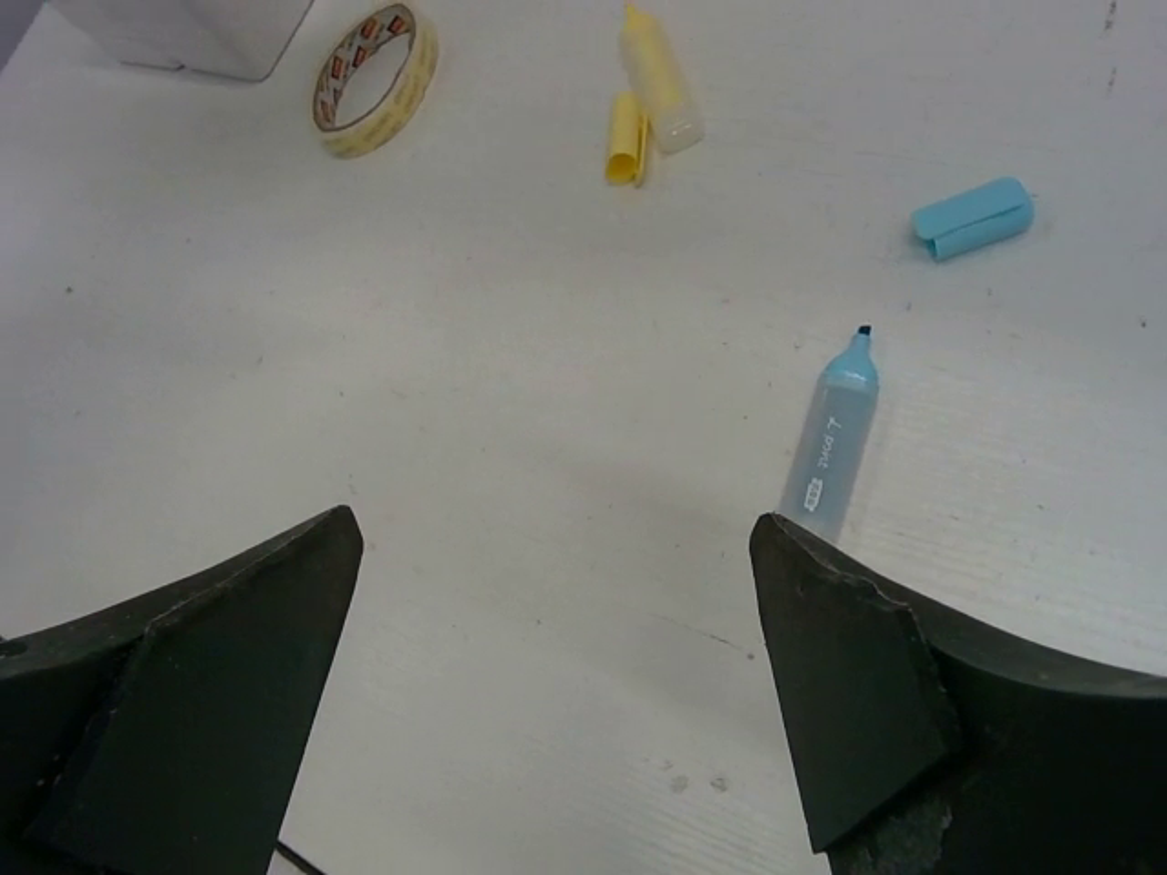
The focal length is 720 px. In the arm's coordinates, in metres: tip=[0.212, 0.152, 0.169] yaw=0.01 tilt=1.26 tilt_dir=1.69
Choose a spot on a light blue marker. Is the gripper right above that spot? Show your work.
Light blue marker: at (825, 469)
Spot straight below the gripper: (699, 615)
Offset right in the picture ≈ 0.054 m
Offset up in the picture ≈ 0.051 m
Picture right, in the arm's axes = (cos(yaw), sin(yaw)) = (cos(0.01), sin(0.01)) = (1.000, 0.010)
Picture up, in the arm's axes = (-sin(yaw), cos(yaw)) = (-0.010, 1.000)
Move = offset right × picture right + offset up × picture up = 0.054 × (1.000, 0.010) + 0.051 × (-0.010, 1.000) = (0.053, 0.052) m
Goal = tip + move = (0.212, 0.152) + (0.053, 0.052) = (0.265, 0.204) m
Length of the move = √(0.053² + 0.052²) = 0.074 m
Lined up (within 0.02 m)? 0.074 ≥ 0.02, so no
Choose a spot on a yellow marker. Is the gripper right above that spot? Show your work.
Yellow marker: at (650, 62)
Spot straight below the gripper: (699, 615)
Offset right in the picture ≈ -0.007 m
Offset up in the picture ≈ 0.276 m
Picture right, in the arm's axes = (cos(yaw), sin(yaw)) = (cos(0.01), sin(0.01)) = (1.000, 0.010)
Picture up, in the arm's axes = (-sin(yaw), cos(yaw)) = (-0.010, 1.000)
Move = offset right × picture right + offset up × picture up = -0.007 × (1.000, 0.010) + 0.276 × (-0.010, 1.000) = (-0.010, 0.276) m
Goal = tip + move = (0.212, 0.152) + (-0.010, 0.276) = (0.202, 0.428) m
Length of the move = √((-0.010)² + 0.276²) = 0.276 m
Lined up (within 0.02 m)? 0.276 ≥ 0.02, so no
